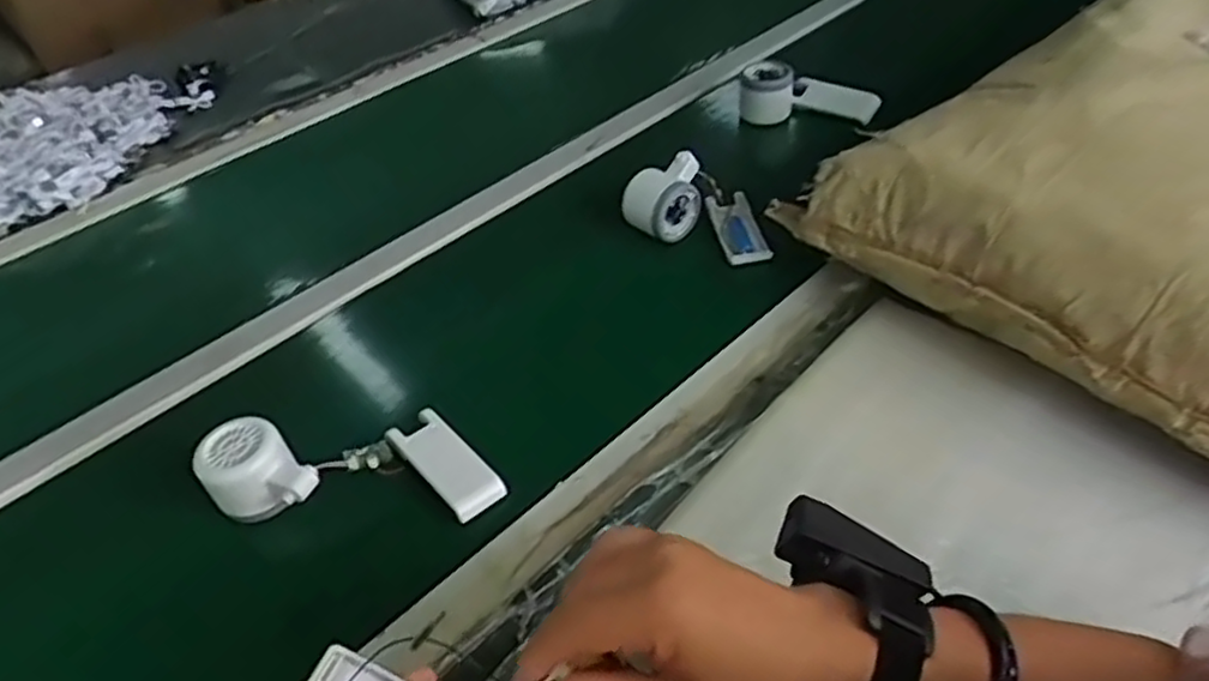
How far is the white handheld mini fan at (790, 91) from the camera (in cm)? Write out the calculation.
Edge pixels: (739, 98), (881, 99)
True size ≈ 16.3 cm
Size in pixels = √((881 − 739)² + (99 − 98)²) = 142 px
Focal length ≈ 790 px
Distance from the camera = focal length × true size ÷ size in pixels = 790 × 16.3 ÷ 142 = 90.7 cm
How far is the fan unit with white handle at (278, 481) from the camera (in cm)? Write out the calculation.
Edge pixels: (192, 469), (492, 469)
True size ≈ 21.5 cm
Size in pixels = 492 − 192 = 300 px
Distance from the camera = focal length × true size ÷ size in pixels = 790 × 21.5 ÷ 300 = 56.6 cm
